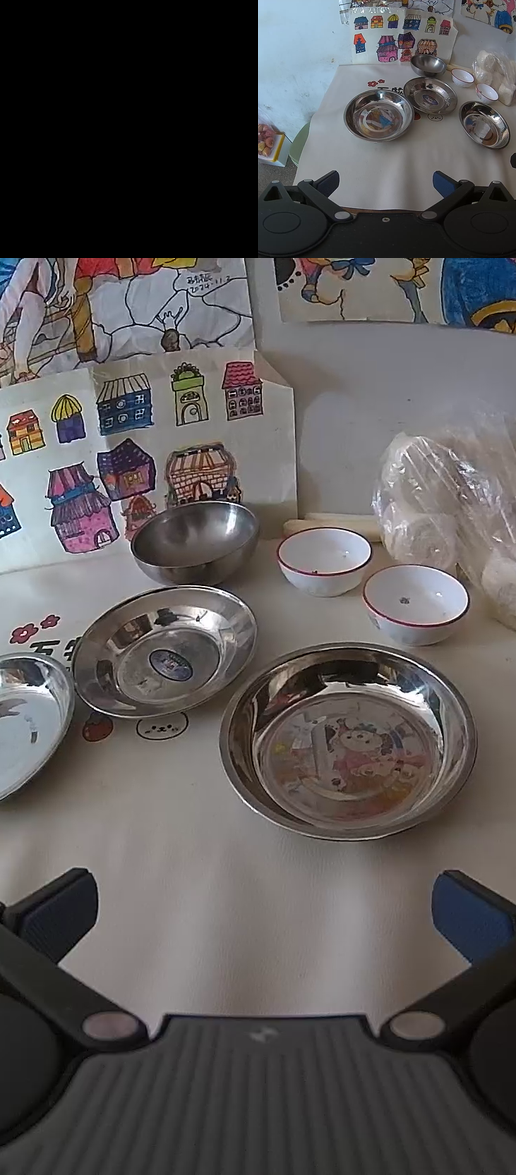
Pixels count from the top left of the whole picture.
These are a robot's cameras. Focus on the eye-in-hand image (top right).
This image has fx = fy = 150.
Distance between the cloth-covered table seen at [384, 158] and the deep steel bowl seen at [428, 65] please
(A) 131.8 cm
(B) 70.3 cm
(C) 37.5 cm
(D) 20.0 cm
Answer: (C)
Which is nearer in depth, the green stool seen at [300, 143] or point [371, 80]?
(A) point [371, 80]
(B) the green stool seen at [300, 143]
Answer: (A)
What depth would a depth sensor at the camera report for the blue sticker seen at [430, 97]?
(A) 89.1 cm
(B) 42.5 cm
Answer: (B)
How far from the camera would you say point [431, 100] is?
(A) 87.9 cm
(B) 387.0 cm
(C) 41.9 cm
(D) 184.4 cm
Answer: (C)
